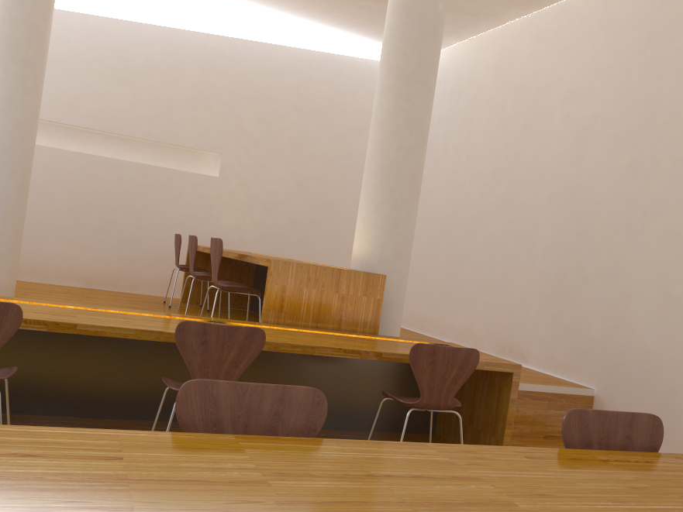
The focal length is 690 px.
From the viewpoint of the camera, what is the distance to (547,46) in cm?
608

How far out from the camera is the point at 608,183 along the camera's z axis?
5.15 meters

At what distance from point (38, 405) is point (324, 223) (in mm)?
4825

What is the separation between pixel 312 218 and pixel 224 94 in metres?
1.69

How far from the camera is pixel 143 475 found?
3.96ft

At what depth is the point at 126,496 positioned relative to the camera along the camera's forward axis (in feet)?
3.61

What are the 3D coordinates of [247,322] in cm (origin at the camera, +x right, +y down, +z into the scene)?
(-54, 38, 393)

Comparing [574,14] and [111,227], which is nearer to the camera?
[574,14]

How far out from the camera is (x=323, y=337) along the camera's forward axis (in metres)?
3.74

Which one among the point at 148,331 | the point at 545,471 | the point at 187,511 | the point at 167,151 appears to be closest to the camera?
the point at 187,511

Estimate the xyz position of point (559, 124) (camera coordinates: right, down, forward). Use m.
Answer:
(1.82, -1.10, 5.77)

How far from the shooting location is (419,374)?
3.31 m

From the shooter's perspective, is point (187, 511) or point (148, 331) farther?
point (148, 331)

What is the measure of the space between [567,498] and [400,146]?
361 cm

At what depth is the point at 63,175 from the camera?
23.0ft

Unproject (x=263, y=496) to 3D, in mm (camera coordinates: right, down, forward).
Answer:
(-137, 420, 1191)

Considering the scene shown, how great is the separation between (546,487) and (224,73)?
267 inches

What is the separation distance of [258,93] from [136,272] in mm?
2387

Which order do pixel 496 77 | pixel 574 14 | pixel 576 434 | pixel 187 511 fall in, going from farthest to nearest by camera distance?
pixel 496 77
pixel 574 14
pixel 576 434
pixel 187 511

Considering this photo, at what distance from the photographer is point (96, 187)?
7.12 metres

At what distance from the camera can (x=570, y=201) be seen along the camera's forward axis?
18.1 feet

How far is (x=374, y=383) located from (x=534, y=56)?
3592 millimetres

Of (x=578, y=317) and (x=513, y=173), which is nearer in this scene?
(x=578, y=317)
